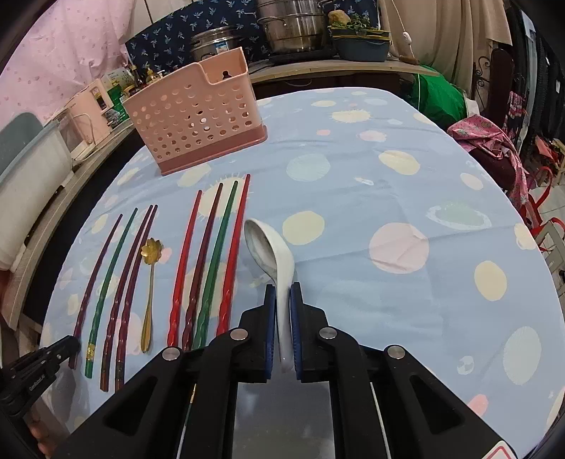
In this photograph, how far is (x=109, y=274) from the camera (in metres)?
0.20

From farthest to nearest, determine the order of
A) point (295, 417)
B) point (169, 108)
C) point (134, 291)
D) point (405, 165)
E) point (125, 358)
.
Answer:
point (169, 108), point (405, 165), point (134, 291), point (125, 358), point (295, 417)

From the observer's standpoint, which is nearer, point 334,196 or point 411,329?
point 411,329

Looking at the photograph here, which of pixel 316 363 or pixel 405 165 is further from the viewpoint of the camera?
pixel 405 165

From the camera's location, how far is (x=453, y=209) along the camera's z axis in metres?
0.16

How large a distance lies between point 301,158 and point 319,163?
0.03 m

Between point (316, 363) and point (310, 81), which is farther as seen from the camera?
point (310, 81)

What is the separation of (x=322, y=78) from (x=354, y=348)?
33.54 inches

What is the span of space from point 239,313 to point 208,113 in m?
0.25

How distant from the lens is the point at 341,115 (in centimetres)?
31.5

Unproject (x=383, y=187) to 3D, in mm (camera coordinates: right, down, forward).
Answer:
(96, -41, 191)

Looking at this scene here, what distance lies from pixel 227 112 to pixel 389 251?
26.2cm

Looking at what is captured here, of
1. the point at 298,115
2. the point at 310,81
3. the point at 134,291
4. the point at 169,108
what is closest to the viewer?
the point at 134,291

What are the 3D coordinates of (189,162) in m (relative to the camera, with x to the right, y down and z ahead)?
(-0.143, -0.104, 0.309)

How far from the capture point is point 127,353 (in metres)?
0.14

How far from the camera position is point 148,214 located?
0.838 feet

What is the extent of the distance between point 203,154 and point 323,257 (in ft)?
0.81

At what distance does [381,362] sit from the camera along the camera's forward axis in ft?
0.19

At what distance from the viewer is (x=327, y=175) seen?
0.711 ft

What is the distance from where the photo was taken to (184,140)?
281mm

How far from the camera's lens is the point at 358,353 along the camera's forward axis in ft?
0.20

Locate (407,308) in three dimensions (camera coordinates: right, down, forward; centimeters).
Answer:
(8.1, 5.1, 11.9)

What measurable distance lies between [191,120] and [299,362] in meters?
0.31
